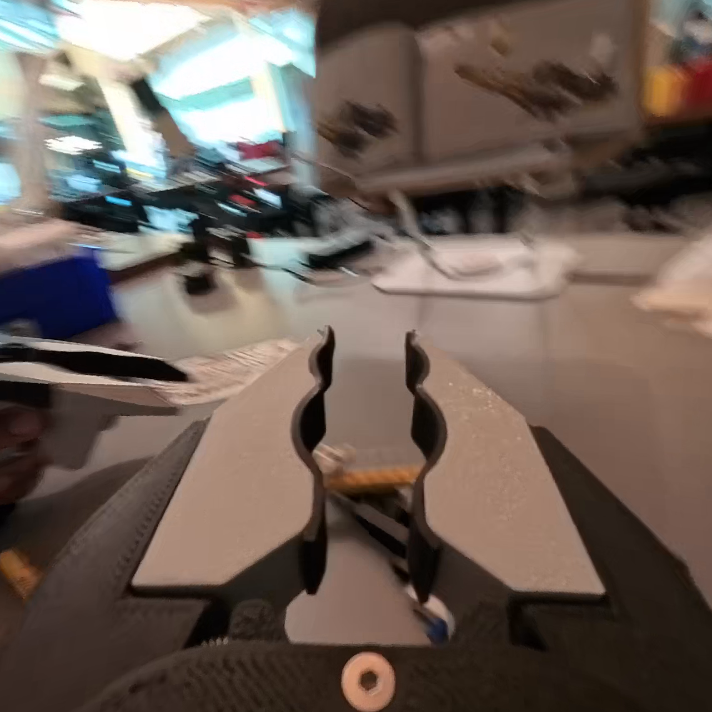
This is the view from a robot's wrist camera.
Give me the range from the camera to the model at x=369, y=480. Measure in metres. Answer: Around 0.236 m
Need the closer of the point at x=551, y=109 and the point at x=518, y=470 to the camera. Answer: The point at x=518, y=470
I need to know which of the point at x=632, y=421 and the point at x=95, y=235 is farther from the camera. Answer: The point at x=95, y=235
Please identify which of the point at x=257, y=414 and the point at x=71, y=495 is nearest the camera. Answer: The point at x=257, y=414
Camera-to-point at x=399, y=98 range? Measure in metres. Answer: Around 0.448 m
